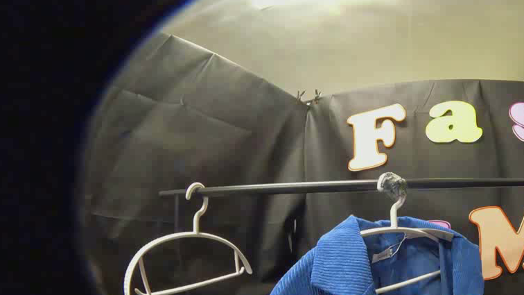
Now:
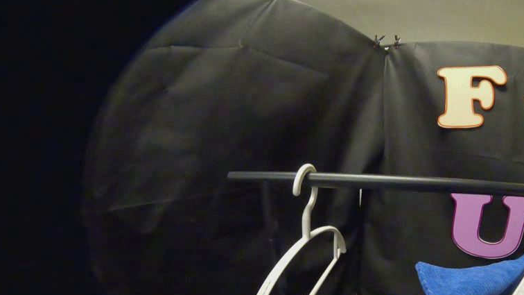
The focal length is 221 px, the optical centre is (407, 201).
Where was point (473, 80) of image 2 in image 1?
[377, 121]
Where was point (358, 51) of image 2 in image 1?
[280, 108]
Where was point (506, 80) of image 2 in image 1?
[405, 116]
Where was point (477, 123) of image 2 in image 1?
[382, 161]
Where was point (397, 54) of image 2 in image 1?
[317, 108]
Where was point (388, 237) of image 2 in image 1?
hidden
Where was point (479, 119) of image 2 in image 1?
[383, 157]
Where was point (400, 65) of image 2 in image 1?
[319, 119]
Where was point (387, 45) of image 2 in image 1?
[308, 100]
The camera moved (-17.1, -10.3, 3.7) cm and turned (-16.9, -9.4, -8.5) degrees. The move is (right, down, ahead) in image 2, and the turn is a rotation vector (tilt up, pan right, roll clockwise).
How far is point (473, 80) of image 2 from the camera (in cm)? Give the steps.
In image 1: (377, 121)
Lens distortion: too large to triangulate
Depth ≈ 71.1 cm
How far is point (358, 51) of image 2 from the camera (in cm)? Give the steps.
In image 1: (280, 108)
Lens distortion: too large to triangulate
Depth ≈ 67.7 cm
